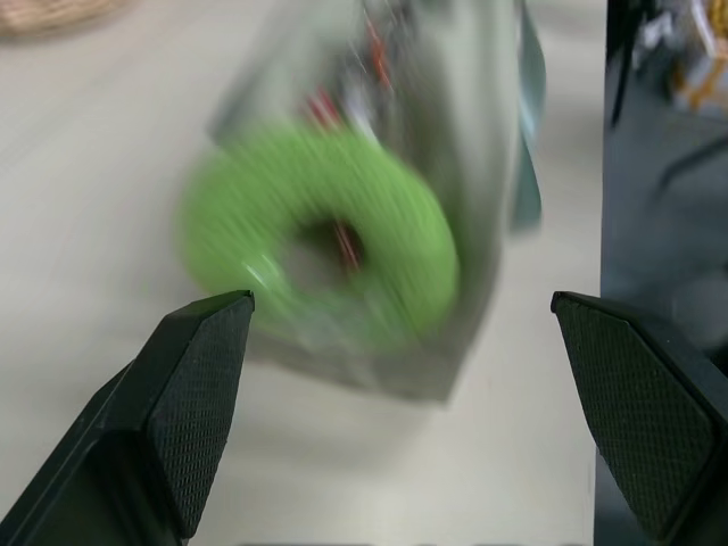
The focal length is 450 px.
farthest of the spot at 372,267 and the spot at 228,312 ... the spot at 372,267
the spot at 117,381 camera range ... 6.8 cm
distant one of the spot at 273,212, the spot at 672,490 ... the spot at 273,212
the spot at 454,428 to the spot at 181,323 straight line ... 16.1 cm
the spot at 372,267 to the spot at 228,312 dist ... 5.4 cm
depth to the spot at 181,323 ... 7.6 cm
depth at the spot at 454,428 ... 20.6 cm
Euclidean the spot at 117,381–the spot at 672,490 ... 8.4 cm
